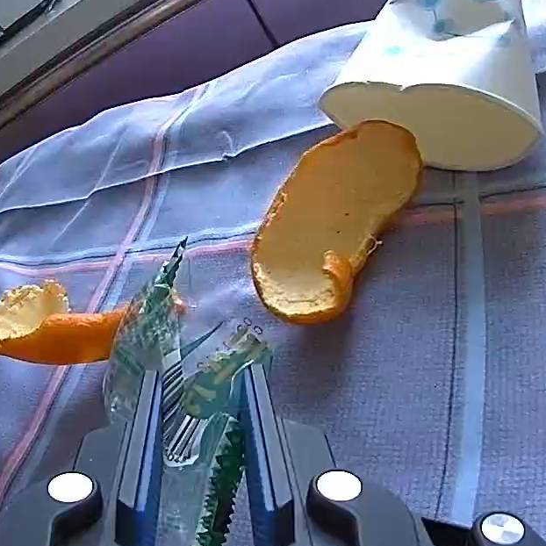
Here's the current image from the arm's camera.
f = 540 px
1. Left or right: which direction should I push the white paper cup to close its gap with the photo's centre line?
left
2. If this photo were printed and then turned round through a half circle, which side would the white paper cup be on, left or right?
left
